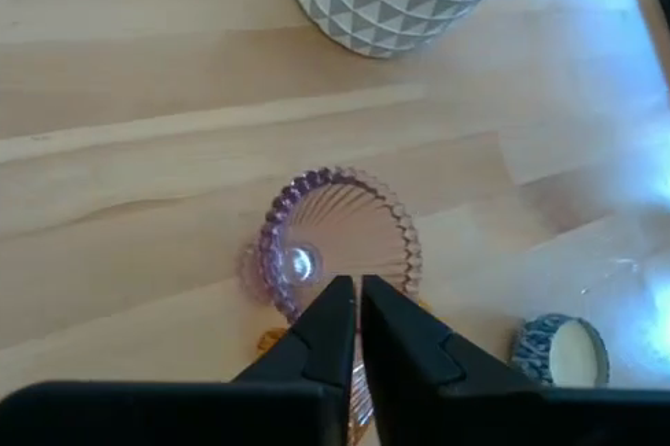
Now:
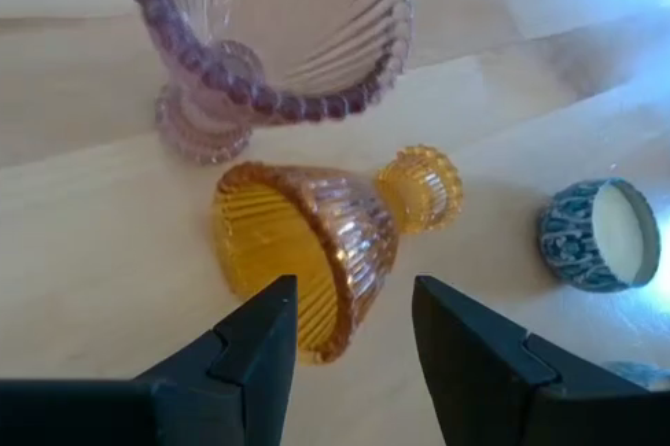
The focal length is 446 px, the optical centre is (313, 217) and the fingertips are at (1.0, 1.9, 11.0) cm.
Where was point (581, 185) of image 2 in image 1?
[546, 320]
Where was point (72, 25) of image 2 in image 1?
[180, 202]
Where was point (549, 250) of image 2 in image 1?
[516, 370]
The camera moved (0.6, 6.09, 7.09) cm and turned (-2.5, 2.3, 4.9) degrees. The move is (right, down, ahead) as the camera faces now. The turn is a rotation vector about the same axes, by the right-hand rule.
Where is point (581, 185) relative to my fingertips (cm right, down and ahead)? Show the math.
Same point in image 1: (546, 320)
Lens distortion: small
With the camera's turn undone = (546, 320) rotated by (2.5, -2.3, -4.9) degrees = (529, 279)
Disparity in y = 279 - 185 = 94 px
Pixels from centre = 279 - 217 = 62 px
Depth = (focal length * move down - pixels from centre * move ahead) / disparity = (446 * 6.09 - 62 * 7.09) / 94 = (2716.14 - 439.58) / 94 = 2276.56 / 94 = 24.2 cm
Right of the camera: about 14.7 cm
Down from the camera: about -1.7 cm
From the fingertips = (right, down, depth) - fingertips = (14.7, -1.7, 24.2) - (1.0, 1.9, 11.0) = (13.7, -3.6, 13.2) cm
Between the fingers? no
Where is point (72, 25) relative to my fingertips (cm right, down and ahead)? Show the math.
Same point in image 1: (180, 202)
Lens distortion: small
With the camera's turn undone = (180, 202) rotated by (2.5, -2.3, -4.9) degrees = (158, 195)
Disparity in y = 195 - 25 = 170 px
Pixels from centre = 195 - 217 = -22 px
Depth = (focal length * move down - pixels from centre * move ahead) / disparity = (446 * 6.09 - (-22) * 7.09) / 170 = (2716.14 - (-155.98)) / 170 = 2872.12 / 170 = 16.9 cm
Right of the camera: about -9.3 cm
Down from the camera: about -7.4 cm
From the fingertips = (right, down, depth) - fingertips = (-9.3, -7.4, 16.9) - (1.0, 1.9, 11.0) = (-10.3, -9.3, 5.9) cm
Between the fingers? no
